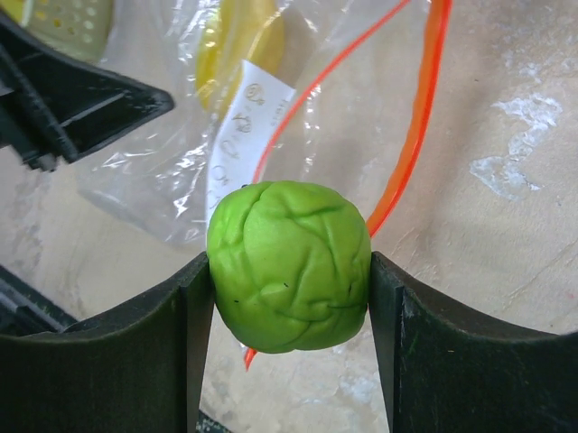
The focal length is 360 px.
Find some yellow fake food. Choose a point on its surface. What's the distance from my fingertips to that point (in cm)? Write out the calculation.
Where the fingertips would meet: at (292, 258), depth ≈ 15.0 cm
Yellow fake food: at (244, 31), depth ≈ 24.6 cm
Ahead = object depth - fingertip depth = 24.6 - 15.0 = 9.6 cm
Right of the fingertips ≈ -3.4 cm
Down from the fingertips ≈ -14.9 cm
Straight-line distance = √(ahead² + right² + down²) = √(9.6² + (-3.4)² + (-14.9)²) = 18.0 cm
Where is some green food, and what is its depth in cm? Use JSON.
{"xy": [290, 245], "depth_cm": 11.6}
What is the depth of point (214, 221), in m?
0.132
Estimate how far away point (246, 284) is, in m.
0.117
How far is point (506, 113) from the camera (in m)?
0.203
